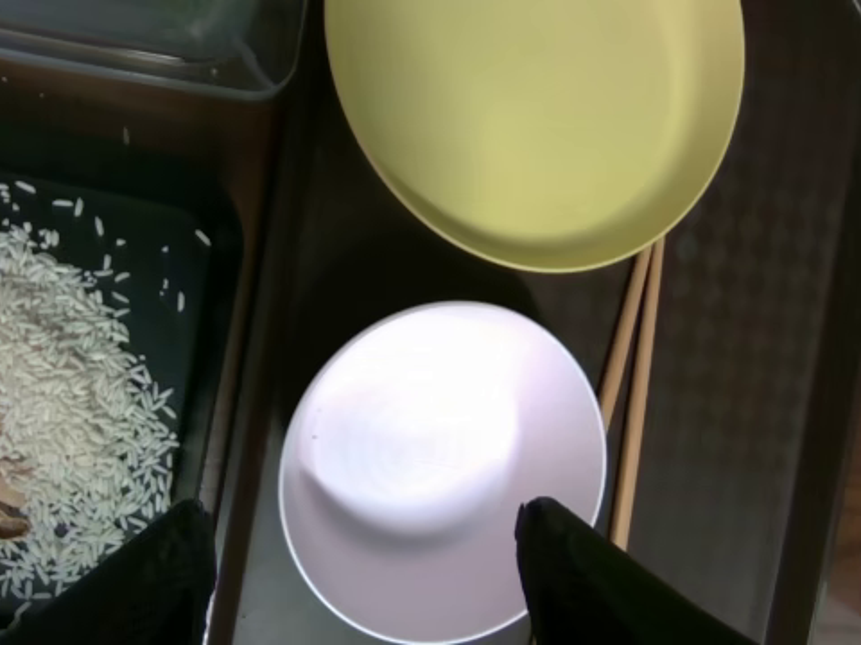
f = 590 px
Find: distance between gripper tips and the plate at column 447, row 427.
155 mm
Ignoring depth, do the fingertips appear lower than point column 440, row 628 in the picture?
no
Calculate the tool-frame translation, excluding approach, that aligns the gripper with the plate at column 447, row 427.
37 mm right, 75 mm down
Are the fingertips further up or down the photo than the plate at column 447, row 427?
down
